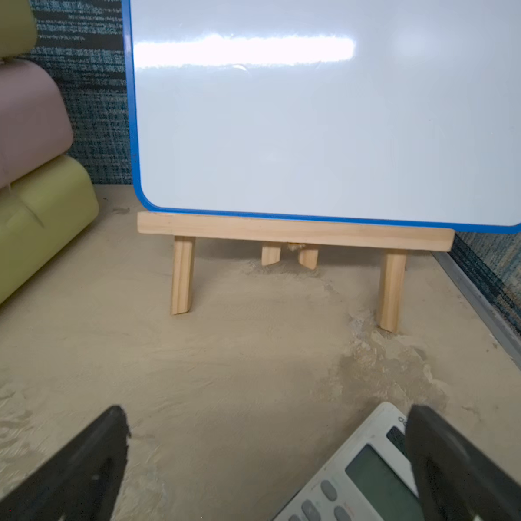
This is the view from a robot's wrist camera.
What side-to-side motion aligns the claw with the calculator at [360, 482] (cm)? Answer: It's 5 centimetres to the right.
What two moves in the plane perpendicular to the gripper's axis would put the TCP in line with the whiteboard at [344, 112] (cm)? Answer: Go 5 centimetres to the right and 8 centimetres up.
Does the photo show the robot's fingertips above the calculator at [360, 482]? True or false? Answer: True.
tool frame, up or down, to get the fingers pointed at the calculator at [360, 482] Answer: Move down.
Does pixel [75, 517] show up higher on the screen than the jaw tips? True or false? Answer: False.
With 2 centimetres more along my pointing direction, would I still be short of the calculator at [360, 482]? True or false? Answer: true
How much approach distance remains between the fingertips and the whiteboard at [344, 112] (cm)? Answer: About 16 centimetres, forward only.
